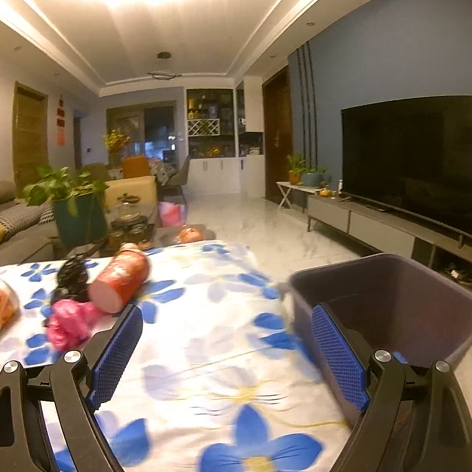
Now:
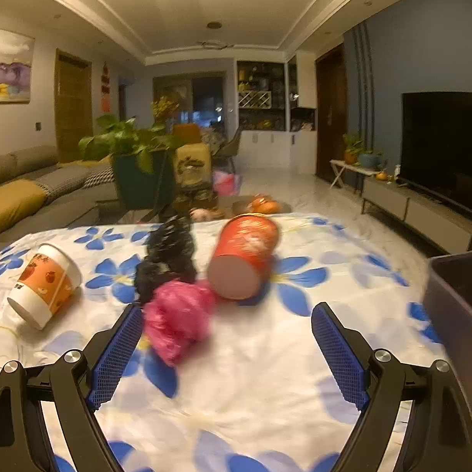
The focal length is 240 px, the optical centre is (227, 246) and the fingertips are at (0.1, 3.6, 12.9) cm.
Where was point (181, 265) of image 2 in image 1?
[78, 289]
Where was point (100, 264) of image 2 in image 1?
[36, 292]
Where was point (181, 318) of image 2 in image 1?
[67, 323]
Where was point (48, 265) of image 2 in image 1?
out of view
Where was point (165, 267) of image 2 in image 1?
[65, 291]
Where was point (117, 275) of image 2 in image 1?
[46, 300]
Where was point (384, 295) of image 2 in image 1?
[231, 307]
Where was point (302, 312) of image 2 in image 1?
[150, 321]
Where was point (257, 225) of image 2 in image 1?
[127, 258]
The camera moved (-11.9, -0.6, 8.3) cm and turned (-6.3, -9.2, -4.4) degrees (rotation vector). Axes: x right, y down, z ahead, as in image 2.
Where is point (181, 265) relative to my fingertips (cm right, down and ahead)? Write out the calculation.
Match in image 1: (78, 289)
Lens distortion: too large to triangulate
Depth by eye ~ 22.1 cm
Right of the camera = (x - centre x) * depth / focal length = (181 - 227) * 22.1 / 240 = -4.2 cm
Down from the camera = (y - centre y) * depth / focal length = (265 - 246) * 22.1 / 240 = 1.7 cm
From the fingertips = (right, down, depth) - fingertips = (-4.2, 1.7, 22.1) - (0.1, 3.6, 12.9) = (-4.3, -1.9, 9.2) cm
Between the fingers? no
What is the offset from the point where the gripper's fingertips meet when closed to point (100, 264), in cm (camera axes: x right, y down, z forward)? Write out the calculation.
Match in image 1: (36, 292)
Lens distortion: too large to triangulate
Depth by eye ~ 30.5 cm
Right of the camera ~ -17.9 cm
Down from the camera ~ 2.6 cm
From the fingertips = (right, down, depth) - fingertips = (-17.9, 2.6, 30.5) - (0.1, 3.6, 12.9) = (-18.0, -1.0, 17.6) cm
Between the fingers? no
